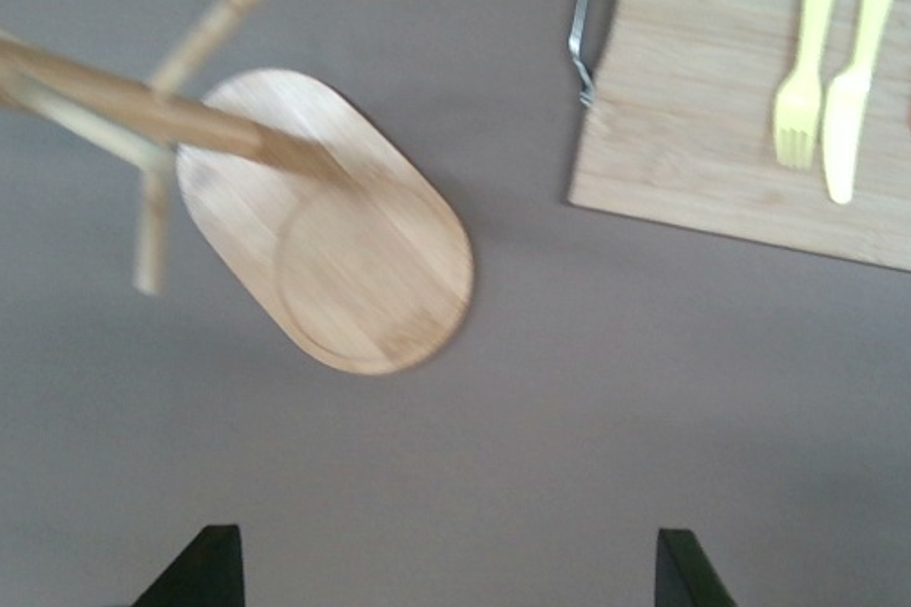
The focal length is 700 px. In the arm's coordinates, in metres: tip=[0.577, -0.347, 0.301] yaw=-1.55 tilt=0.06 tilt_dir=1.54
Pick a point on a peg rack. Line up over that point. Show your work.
Peg rack: at (352, 221)
Spot straight below the gripper: (504, 357)
Gap right in the image ≈ -0.097 m
Gap up in the image ≈ 0.092 m
Image right, in the arm's axes = (cos(yaw), sin(yaw)) = (cos(-1.55), sin(-1.55)) = (0.021, -1.000)
Image up, in the arm's axes = (-sin(yaw), cos(yaw)) = (1.000, 0.021)
Move = gap right · image right + gap up · image up = -0.097 · (0.021, -1.000) + 0.092 · (1.000, 0.021) = (0.090, 0.099) m
Goal = tip + move = (0.577, -0.347) + (0.090, 0.099) = (0.667, -0.248) m
Distance to move = √(0.090² + 0.099²) = 0.134 m
Already lined up (within 0.02 m)? 0.134 ≥ 0.02, so no
